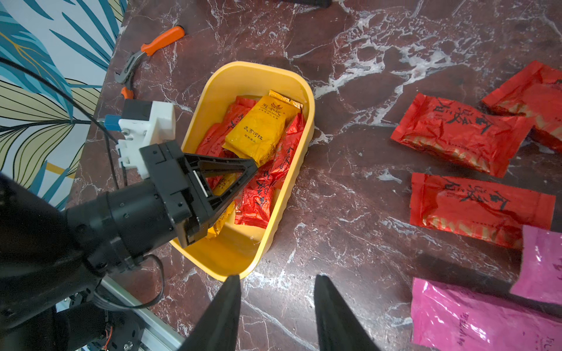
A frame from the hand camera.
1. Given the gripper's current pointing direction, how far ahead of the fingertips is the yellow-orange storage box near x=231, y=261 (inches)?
~4.7 in.
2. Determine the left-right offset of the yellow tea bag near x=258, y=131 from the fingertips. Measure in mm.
24 mm to the left.
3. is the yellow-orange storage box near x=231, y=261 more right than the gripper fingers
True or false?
False.
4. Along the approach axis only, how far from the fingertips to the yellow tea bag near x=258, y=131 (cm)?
~18.4 cm.
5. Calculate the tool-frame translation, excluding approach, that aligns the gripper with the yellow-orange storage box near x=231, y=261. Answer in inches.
2.4 in to the left, 4.9 in down.
